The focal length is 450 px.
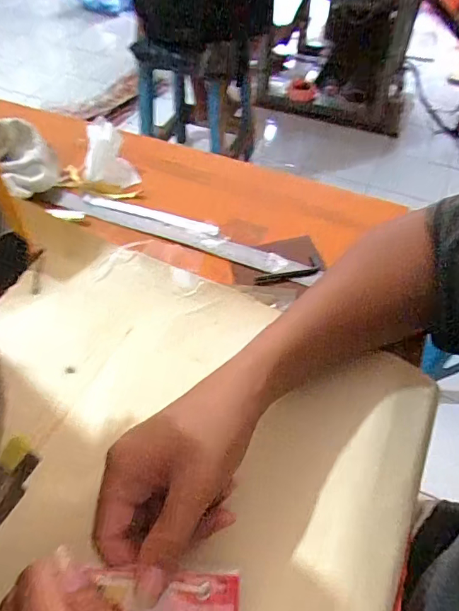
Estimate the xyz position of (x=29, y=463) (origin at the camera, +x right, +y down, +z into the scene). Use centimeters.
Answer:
(-14.0, 11.1, 31.8)

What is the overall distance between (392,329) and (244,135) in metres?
1.943

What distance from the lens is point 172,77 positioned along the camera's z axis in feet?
5.650

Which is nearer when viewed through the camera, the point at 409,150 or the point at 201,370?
the point at 201,370

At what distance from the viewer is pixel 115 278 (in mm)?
449

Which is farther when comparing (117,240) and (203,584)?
(117,240)

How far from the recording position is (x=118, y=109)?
7.223 feet

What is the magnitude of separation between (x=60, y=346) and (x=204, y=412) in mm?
179

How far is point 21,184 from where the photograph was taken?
50.8cm

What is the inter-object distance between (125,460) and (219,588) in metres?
0.097

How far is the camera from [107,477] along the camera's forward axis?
278mm

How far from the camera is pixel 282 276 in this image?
46.9cm

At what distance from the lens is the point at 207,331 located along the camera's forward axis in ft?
1.393

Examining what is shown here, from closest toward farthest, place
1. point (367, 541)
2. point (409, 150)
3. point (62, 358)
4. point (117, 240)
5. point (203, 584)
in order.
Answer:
point (203, 584) → point (367, 541) → point (62, 358) → point (117, 240) → point (409, 150)

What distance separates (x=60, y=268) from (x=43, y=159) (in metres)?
0.168

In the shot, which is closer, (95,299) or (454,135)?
(95,299)

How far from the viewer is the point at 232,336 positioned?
0.421 m

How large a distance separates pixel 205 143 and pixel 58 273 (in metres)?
1.831

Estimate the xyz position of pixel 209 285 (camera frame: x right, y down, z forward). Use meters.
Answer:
(-0.020, -0.020, 0.437)

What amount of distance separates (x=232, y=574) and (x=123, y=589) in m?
0.067

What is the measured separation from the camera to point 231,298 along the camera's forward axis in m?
0.437

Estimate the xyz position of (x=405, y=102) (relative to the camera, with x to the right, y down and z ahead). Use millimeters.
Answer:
(884, -1020, 2265)

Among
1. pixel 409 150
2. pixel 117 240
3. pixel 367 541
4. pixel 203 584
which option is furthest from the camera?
pixel 409 150
